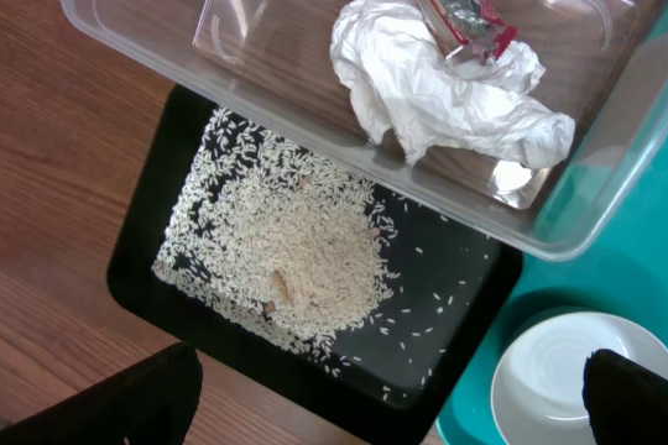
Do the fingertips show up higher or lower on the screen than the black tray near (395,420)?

In the image, the fingertips appear higher than the black tray near (395,420).

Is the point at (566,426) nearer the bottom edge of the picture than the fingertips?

Yes.

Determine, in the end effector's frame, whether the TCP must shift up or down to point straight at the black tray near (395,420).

To aim directly at the black tray near (395,420), the end effector must shift, in its own frame, down.

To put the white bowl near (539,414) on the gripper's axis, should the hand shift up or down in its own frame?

In the end effector's frame, the vertical direction toward the white bowl near (539,414) is down.

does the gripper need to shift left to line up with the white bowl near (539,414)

No.

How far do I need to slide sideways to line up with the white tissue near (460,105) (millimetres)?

For the white tissue near (460,105): 39 millimetres to the right.

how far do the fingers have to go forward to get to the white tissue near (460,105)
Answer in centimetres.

Roughly 17.8 centimetres.

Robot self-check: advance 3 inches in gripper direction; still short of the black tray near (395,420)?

Yes.

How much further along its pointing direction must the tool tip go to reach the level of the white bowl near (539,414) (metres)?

0.143 metres.

